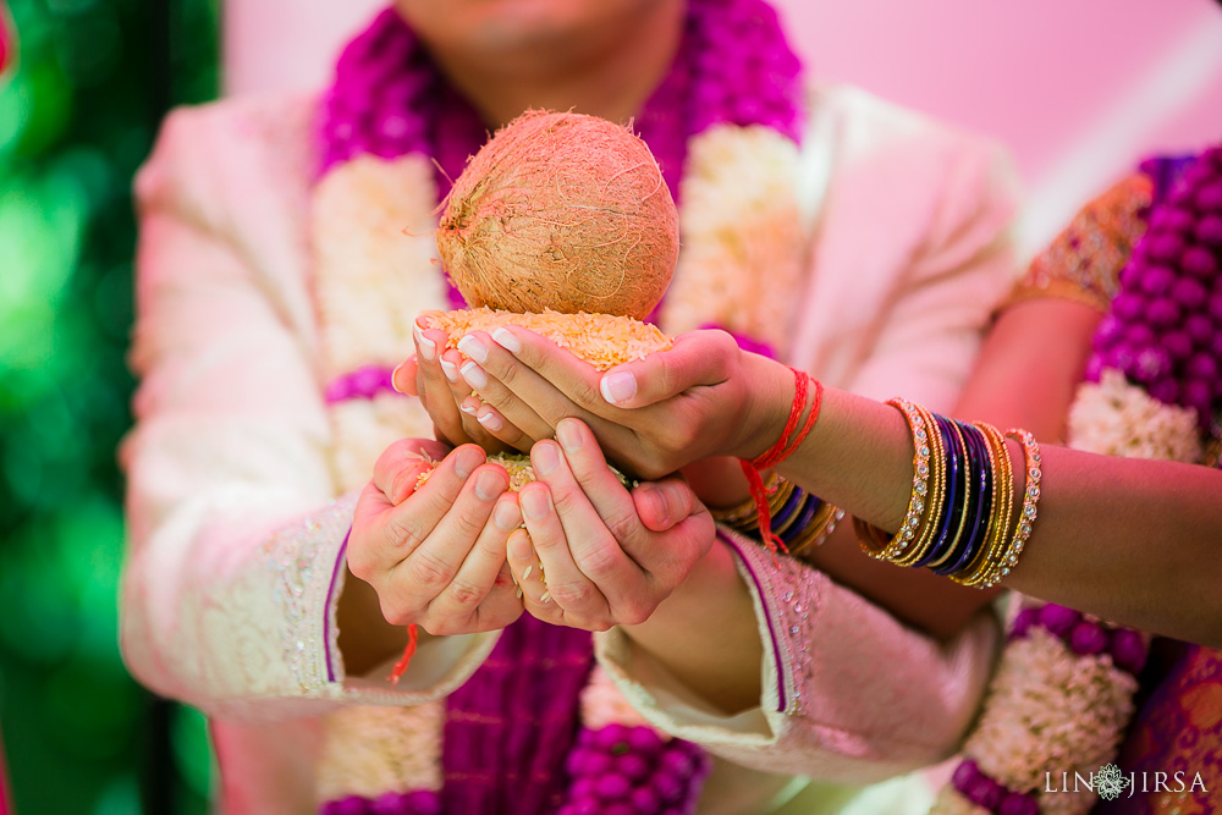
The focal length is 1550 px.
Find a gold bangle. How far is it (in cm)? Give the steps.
Pixel: (920, 494)
Edges: (895, 560), (931, 414)
Size in the image = √((931 - 895)² + (560 - 414)²) = 150 px
Physical size ≈ 7.1 cm
Distance from the camera = focal length × physical size / size in the image = 1550 × 7.1 / 150 = 73.4 cm
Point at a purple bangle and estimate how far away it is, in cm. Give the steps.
Pixel: (978, 505)
Edges: (961, 568), (981, 431)
Size in the image = √((981 - 961)² + (568 - 431)²) = 138 px
Physical size ≈ 6.5 cm
Distance from the camera = focal length × physical size / size in the image = 1550 × 6.5 / 138 = 73.0 cm
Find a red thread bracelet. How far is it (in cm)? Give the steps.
Pixel: (781, 453)
Edges: (764, 544), (808, 375)
Size in the image = √((808 - 764)² + (544 - 375)²) = 175 px
Physical size ≈ 8.1 cm
Distance from the camera = focal length × physical size / size in the image = 1550 × 8.1 / 175 = 71.7 cm
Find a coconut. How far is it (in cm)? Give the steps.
Pixel: (561, 219)
Edges: (441, 219), (676, 224)
Size in the image = √((676 - 441)² + (224 - 219)²) = 235 px
Physical size ≈ 10.9 cm
Distance from the camera = focal length × physical size / size in the image = 1550 × 10.9 / 235 = 71.9 cm
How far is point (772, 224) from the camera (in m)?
0.990
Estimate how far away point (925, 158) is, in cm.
102.9
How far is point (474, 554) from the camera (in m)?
0.702
